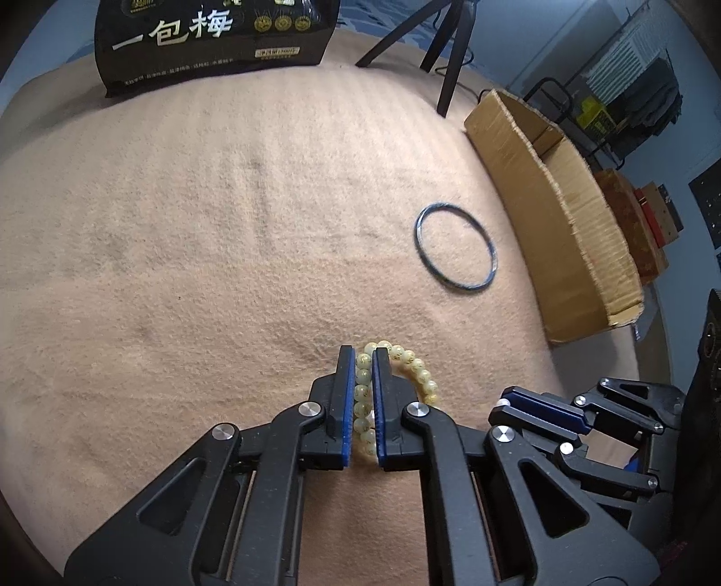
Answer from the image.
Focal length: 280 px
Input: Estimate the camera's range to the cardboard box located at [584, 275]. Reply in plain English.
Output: Measured from the camera, the cardboard box located at [584, 275] is 150 millimeters away.
